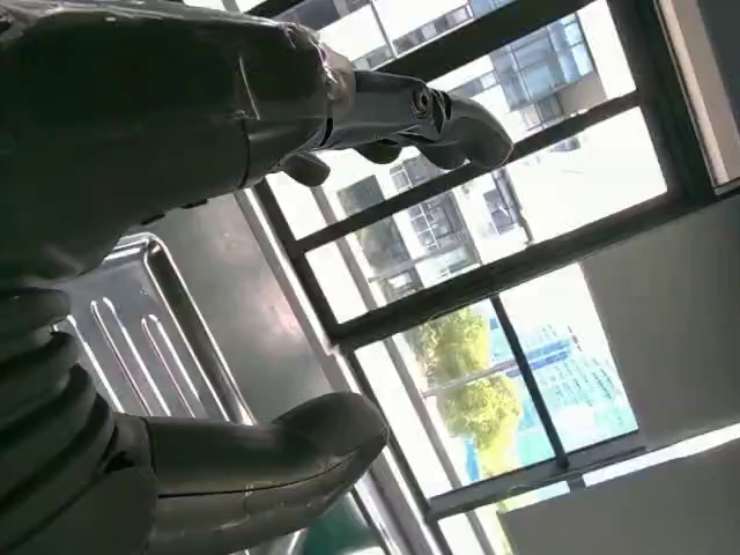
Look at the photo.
Please tell me the depth of the ribbed tray at 162,337 as seen from the camera. Roughly is fine. From the look of it, the ribbed tray at 162,337 is 0.4m from the camera.
Please tell me the depth of the surface at 586,383 as seen from the camera. Roughly is fine. From the look of it, the surface at 586,383 is 2.7m from the camera.
Please tell me the depth of the surface at 461,343 as seen from the camera. Roughly is fine. From the look of it, the surface at 461,343 is 2.9m from the camera.
Please tell me the depth of the surface at 644,112 as seen from the camera. Roughly is fine. From the look of it, the surface at 644,112 is 2.3m from the camera.
Please tell me the depth of the surface at 434,347 as seen from the camera. Roughly is fine. From the look of it, the surface at 434,347 is 2.9m from the camera.
Please tell me the depth of the surface at 489,435 as seen from the camera. Roughly is fine. From the look of it, the surface at 489,435 is 2.9m from the camera.
Tell me the distance from the viewpoint to the surface at 476,309. Roughly is fine. The distance from the camera to the surface at 476,309 is 2.8m.
i need the depth for the surface at 451,328
Roughly is fine. From where the picture was taken, the surface at 451,328 is about 2.9m away.
